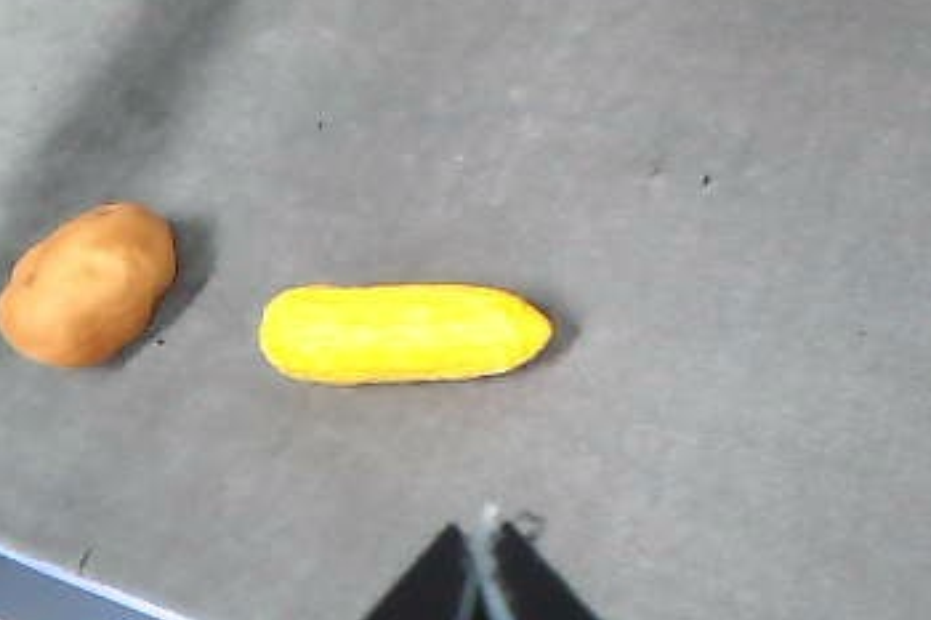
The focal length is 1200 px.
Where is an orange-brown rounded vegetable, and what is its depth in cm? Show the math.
Position in the image: (81, 296)
Edges: (23, 352), (159, 217)
Size in pixels = sqrt((159 - 23)^2 + (352 - 217)^2) = 192 px
Actual size ≈ 9.1 cm
Depth = focal length * actual size / size in pixels = 1200 * 9.1 / 192 = 56.9 cm
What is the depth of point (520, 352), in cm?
49.8
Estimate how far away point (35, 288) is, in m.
0.572
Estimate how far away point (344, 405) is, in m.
0.544
